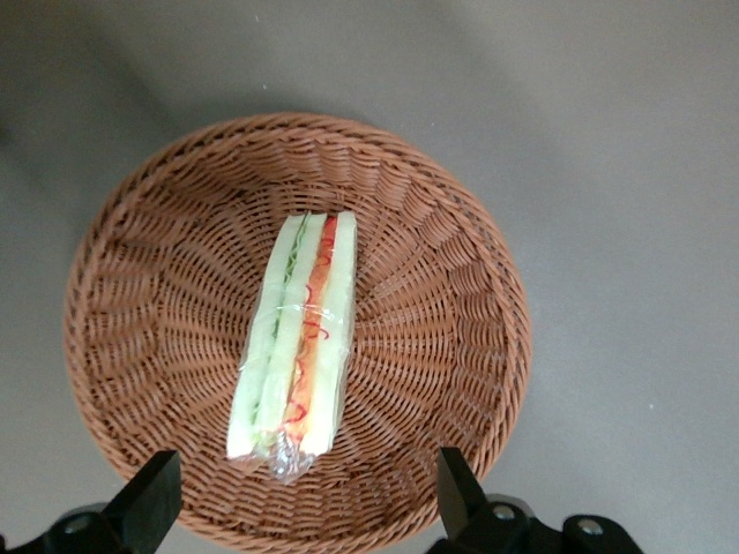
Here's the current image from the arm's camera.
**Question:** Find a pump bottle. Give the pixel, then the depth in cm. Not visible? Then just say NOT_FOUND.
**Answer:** NOT_FOUND

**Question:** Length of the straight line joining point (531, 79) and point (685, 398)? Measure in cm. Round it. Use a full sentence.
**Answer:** Point (685, 398) lies at a distance from point (531, 79) of about 27 centimetres.

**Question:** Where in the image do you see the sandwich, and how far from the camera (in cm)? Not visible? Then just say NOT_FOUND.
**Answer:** (293, 345), 23 centimetres

